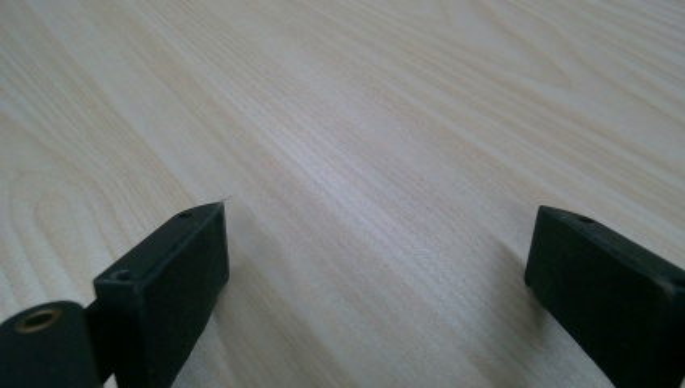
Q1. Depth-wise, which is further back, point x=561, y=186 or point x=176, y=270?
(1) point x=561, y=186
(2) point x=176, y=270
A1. (1) point x=561, y=186

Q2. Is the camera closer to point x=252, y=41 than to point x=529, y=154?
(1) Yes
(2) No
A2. (2) No

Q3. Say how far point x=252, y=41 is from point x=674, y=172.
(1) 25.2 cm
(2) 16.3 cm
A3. (2) 16.3 cm

